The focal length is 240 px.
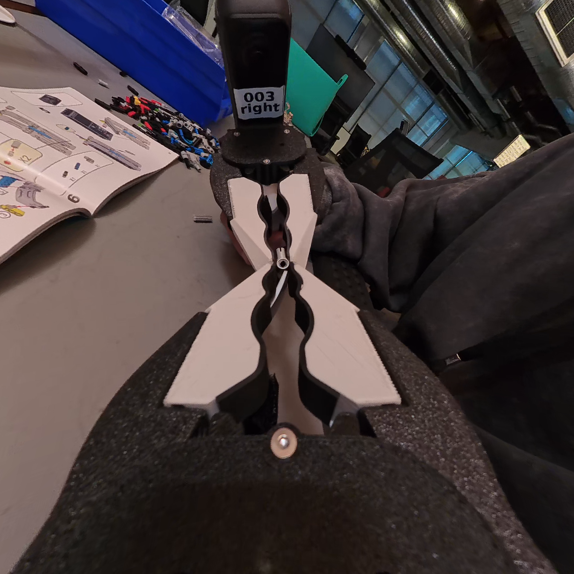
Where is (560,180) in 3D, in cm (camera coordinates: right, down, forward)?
(29.2, -11.4, 25.7)

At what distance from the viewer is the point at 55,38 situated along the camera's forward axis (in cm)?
34.0

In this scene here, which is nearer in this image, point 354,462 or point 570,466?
point 354,462

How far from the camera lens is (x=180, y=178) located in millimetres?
306

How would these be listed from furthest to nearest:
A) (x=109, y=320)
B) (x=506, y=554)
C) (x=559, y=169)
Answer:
(x=559, y=169) > (x=109, y=320) > (x=506, y=554)

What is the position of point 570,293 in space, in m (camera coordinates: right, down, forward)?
(0.253, 0.005, 0.215)

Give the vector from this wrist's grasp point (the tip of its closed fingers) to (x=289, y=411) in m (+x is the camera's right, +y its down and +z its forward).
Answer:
(0.002, 0.111, 0.034)

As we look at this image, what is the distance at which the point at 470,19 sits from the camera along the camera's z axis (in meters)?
3.601

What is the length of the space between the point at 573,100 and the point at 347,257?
15.015ft

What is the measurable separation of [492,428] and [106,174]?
42.9 cm

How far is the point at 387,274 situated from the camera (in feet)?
1.352

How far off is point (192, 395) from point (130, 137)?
347 mm

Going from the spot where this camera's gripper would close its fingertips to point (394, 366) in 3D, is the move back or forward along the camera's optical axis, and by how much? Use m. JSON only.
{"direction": "back", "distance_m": 0.079}

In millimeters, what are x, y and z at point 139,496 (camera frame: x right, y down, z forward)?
(-27, 38, 44)

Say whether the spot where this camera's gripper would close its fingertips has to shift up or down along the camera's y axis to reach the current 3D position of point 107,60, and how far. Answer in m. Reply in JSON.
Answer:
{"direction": "up", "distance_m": 0.358}

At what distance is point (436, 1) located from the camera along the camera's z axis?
3508mm

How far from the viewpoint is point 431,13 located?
367.0 centimetres

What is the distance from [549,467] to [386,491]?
0.763 ft

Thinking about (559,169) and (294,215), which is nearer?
(294,215)

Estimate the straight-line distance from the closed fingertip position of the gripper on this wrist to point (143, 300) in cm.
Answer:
10.9

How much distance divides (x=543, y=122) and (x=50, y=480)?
6.329 meters

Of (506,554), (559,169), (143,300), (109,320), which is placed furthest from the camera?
(559,169)

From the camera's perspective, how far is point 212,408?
0.205 feet

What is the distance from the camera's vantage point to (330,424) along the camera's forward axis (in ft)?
0.240

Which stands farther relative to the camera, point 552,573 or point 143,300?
point 143,300

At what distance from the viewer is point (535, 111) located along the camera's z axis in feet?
12.800

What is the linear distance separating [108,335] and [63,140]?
18.6 centimetres
